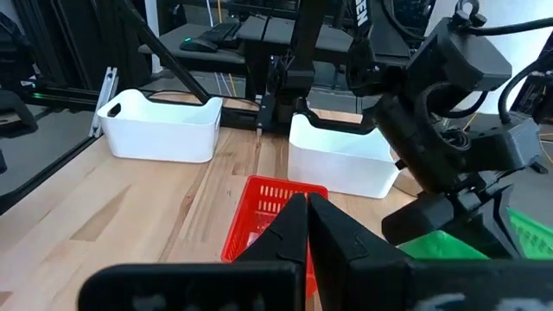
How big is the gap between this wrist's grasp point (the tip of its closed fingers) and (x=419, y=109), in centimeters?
20.5

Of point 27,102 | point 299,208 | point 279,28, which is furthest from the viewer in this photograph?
point 279,28

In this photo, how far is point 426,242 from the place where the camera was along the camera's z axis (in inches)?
11.41

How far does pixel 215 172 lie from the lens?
499 millimetres

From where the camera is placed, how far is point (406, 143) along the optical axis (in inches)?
10.92

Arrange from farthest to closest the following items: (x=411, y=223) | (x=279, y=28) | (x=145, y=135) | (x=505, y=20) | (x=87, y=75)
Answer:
1. (x=87, y=75)
2. (x=279, y=28)
3. (x=145, y=135)
4. (x=505, y=20)
5. (x=411, y=223)

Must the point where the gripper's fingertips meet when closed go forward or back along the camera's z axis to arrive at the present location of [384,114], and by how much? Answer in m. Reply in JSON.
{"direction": "forward", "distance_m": 0.188}

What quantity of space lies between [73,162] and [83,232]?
178 millimetres

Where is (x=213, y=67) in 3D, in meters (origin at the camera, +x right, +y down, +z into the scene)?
(-0.239, -0.308, 0.978)

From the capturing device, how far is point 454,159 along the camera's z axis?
252 millimetres

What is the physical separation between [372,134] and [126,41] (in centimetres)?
53.3

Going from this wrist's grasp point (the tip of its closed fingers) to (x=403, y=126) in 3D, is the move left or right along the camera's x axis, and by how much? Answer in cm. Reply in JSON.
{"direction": "right", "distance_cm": 11.1}

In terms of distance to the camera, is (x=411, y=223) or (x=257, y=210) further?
(x=257, y=210)

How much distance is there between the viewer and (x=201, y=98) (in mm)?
617

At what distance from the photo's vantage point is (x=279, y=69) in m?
0.580

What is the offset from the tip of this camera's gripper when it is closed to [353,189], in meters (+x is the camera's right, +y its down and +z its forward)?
(0.113, 0.040, 0.374)

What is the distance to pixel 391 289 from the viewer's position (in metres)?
0.041

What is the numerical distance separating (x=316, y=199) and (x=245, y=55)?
0.962m

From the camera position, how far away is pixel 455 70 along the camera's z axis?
23.4 centimetres

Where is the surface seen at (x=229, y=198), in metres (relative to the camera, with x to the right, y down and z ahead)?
(-0.083, 0.067, 0.444)

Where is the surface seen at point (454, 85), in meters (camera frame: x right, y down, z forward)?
(0.150, -0.062, 0.242)

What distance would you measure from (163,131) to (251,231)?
229 mm

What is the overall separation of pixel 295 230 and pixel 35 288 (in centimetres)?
35.4

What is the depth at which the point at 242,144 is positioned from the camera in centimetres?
59.7

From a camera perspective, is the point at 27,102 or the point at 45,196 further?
the point at 27,102

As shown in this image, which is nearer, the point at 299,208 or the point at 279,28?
the point at 299,208

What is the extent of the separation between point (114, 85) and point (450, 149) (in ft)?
2.024
